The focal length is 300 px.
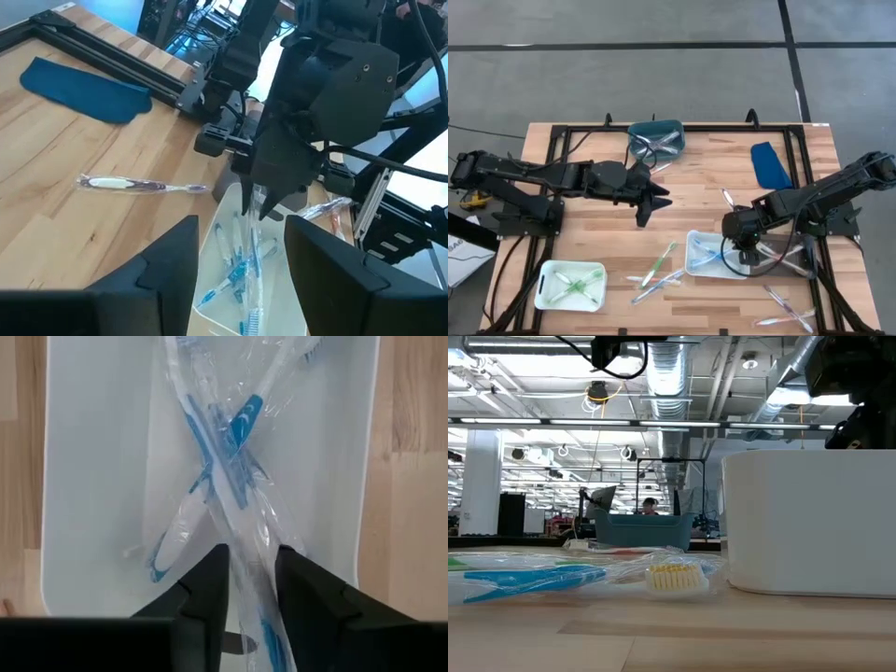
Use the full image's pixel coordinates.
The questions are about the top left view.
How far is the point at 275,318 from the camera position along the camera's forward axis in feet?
1.328

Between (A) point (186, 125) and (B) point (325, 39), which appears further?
(A) point (186, 125)

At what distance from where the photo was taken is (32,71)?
0.507 m

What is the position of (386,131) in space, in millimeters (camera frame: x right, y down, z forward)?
(310, -68, 579)

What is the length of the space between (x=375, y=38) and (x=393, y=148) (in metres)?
0.368

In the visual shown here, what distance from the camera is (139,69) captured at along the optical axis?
0.627m

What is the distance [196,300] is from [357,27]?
0.344m

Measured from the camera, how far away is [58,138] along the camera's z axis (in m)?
0.446

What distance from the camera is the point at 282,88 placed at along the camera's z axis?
0.303 metres

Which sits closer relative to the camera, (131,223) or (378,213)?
(131,223)

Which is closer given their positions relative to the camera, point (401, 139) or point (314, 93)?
point (314, 93)

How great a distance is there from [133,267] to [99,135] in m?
0.462

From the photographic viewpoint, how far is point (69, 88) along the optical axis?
0.519 metres

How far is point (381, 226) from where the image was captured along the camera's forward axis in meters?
0.692

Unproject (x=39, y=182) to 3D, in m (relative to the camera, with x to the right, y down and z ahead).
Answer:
(-0.242, 0.019, 0.391)

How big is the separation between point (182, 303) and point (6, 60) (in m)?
0.600

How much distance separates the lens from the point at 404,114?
528 millimetres

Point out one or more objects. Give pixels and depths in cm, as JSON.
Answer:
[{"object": "tray", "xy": [284, 291], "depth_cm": 43.2}]
